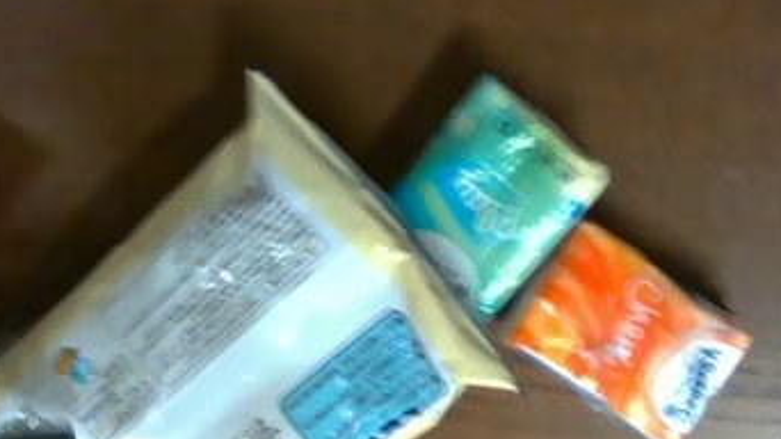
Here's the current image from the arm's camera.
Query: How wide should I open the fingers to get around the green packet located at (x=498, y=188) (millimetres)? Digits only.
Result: 53
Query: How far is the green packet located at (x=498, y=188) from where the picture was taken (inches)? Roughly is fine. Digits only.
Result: 10
